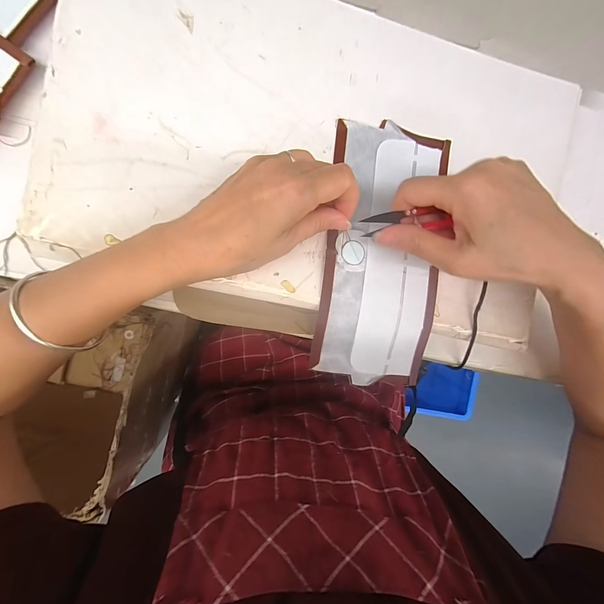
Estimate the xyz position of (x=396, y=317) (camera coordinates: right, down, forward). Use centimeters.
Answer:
(8.8, 1.4, 25.9)

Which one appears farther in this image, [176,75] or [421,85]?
[421,85]

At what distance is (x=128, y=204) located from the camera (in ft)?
0.75

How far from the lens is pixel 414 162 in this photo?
0.26m

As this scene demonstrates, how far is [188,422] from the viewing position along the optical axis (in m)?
0.39

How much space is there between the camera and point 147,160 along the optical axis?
23.0 cm

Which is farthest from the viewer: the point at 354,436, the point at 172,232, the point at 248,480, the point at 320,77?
the point at 354,436

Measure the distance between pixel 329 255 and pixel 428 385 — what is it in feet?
3.19

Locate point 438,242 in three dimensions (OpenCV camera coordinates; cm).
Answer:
(9.8, -4.3, 20.2)

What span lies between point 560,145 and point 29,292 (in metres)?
0.47

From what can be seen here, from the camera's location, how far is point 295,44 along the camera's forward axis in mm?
243

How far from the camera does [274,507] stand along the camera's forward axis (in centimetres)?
20.0

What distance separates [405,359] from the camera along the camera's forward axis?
274 mm

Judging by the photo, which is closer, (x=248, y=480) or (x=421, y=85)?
(x=248, y=480)

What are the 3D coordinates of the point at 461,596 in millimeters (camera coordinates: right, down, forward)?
(101, 186, 177)

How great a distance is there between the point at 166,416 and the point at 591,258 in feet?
1.73

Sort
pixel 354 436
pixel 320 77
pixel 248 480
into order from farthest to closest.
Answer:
1. pixel 354 436
2. pixel 320 77
3. pixel 248 480

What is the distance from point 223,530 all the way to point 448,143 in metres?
0.36

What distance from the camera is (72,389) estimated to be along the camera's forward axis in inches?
22.50

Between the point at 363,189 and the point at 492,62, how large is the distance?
169 mm

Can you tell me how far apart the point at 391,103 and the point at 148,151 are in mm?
218

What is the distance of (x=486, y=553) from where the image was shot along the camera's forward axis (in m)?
0.21
